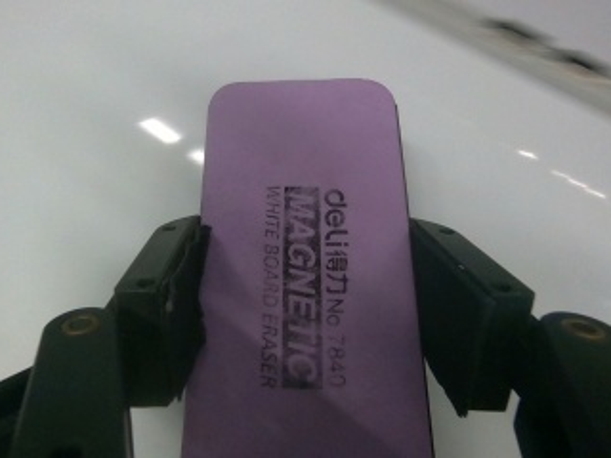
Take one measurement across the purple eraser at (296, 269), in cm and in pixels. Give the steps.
Actual size ≈ 4.1 cm
Opposite edges: (207, 269), (409, 269)
Apparent size = 409 - 207 = 202 px
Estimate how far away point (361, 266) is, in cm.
8.3
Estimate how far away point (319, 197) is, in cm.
8.8
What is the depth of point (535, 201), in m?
0.14
